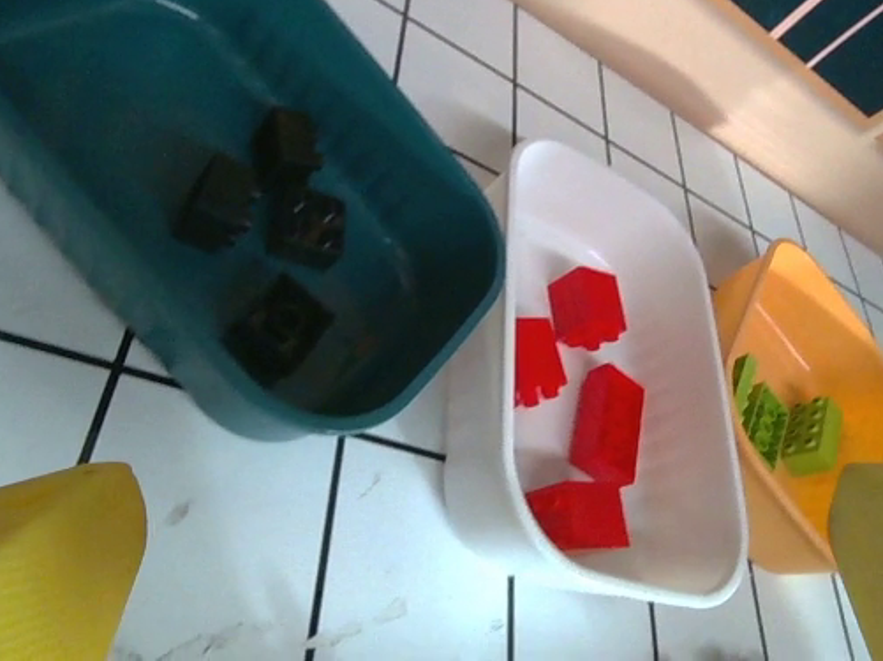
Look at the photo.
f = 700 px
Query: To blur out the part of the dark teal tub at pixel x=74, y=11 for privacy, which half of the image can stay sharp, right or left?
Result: Right
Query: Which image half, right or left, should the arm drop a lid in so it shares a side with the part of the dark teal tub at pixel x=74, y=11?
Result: Left
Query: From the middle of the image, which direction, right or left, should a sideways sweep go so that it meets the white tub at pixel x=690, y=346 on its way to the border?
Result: Right
